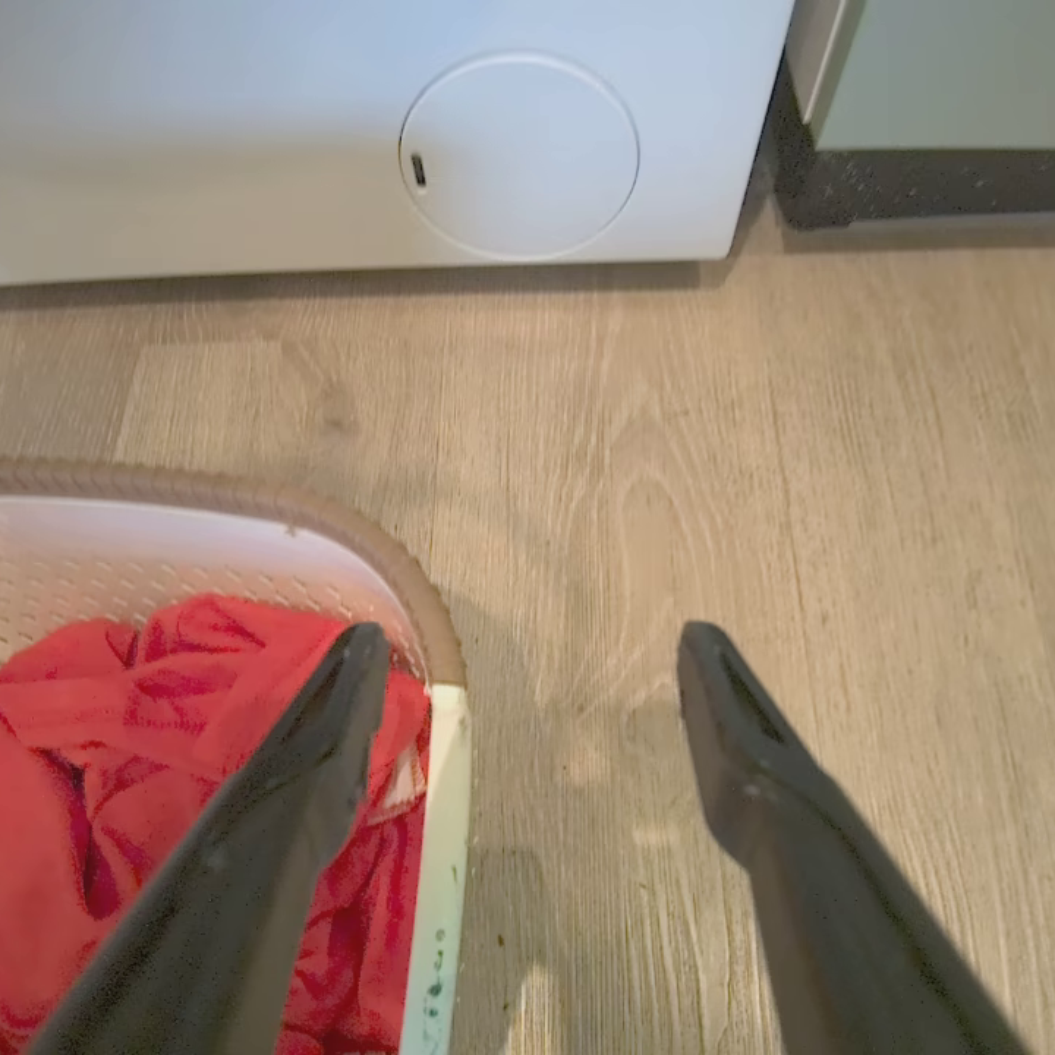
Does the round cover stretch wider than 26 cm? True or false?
False.
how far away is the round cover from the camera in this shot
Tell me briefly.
33 cm.
